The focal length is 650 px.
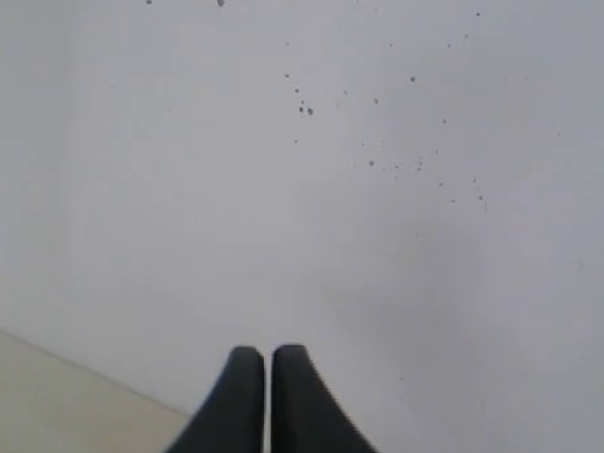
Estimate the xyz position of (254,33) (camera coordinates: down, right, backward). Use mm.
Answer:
(-168, -42, -560)

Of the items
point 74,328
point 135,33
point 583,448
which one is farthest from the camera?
point 74,328

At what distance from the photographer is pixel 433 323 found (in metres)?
0.499

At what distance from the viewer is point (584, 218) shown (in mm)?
430

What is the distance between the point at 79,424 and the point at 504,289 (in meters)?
0.423

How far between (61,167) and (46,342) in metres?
0.221

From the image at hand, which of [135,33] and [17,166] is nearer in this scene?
[135,33]

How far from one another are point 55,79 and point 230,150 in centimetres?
26.7

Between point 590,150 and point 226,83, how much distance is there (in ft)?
1.017

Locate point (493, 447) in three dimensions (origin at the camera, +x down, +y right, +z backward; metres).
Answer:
(0.162, 0.140, -0.488)

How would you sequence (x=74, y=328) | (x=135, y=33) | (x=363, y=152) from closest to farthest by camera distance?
(x=363, y=152) → (x=135, y=33) → (x=74, y=328)

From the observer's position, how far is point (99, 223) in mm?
709

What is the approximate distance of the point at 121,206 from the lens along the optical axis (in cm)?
68.5

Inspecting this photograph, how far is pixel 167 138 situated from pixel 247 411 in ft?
1.864

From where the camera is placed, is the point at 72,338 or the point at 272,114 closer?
the point at 272,114

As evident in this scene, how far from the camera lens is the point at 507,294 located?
46.5 centimetres

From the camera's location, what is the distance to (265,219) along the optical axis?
1.892ft

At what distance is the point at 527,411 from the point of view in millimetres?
469

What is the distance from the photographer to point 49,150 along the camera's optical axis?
2.441ft

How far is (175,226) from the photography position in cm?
64.2

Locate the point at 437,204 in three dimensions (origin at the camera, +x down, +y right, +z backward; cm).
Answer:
(-1.7, 10.1, -48.5)

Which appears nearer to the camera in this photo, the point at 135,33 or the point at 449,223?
the point at 449,223

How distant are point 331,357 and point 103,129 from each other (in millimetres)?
347
